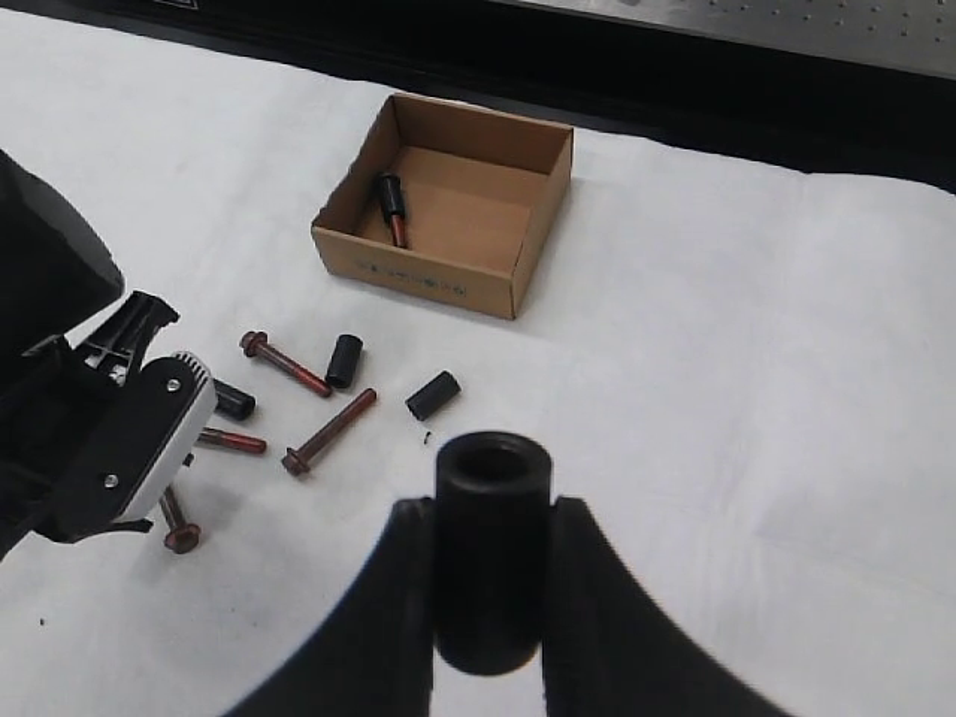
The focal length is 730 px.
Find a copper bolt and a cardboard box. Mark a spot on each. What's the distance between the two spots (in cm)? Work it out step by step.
Copper bolt: pixel (236, 439), depth: about 46.4 cm
Cardboard box: pixel (486, 175), depth: about 57.3 cm
Difference in the image plane: about 24.7 cm
Depth difference = 57.3 - 46.4 = 10.9 cm
Straight-line distance = sqrt(difference in the image plane^2 + depth difference^2) = sqrt(24.7^2 + 10.9^2) = 27.0 cm
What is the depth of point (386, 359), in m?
0.495
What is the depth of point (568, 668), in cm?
8.3
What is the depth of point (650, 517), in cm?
43.5
